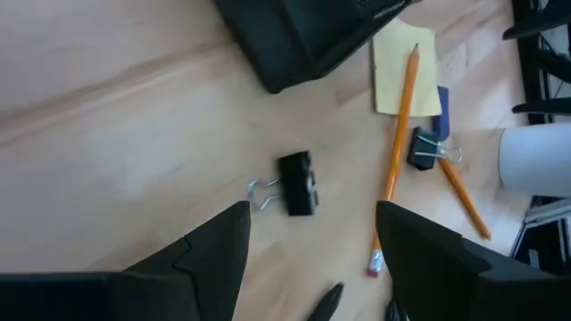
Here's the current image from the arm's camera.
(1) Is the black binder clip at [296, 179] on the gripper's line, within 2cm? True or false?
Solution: True
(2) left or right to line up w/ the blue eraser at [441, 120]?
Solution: Right, judging by the image.
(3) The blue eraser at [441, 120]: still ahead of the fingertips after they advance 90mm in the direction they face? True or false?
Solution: True
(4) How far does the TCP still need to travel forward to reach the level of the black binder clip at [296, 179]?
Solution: Still 4.5cm.
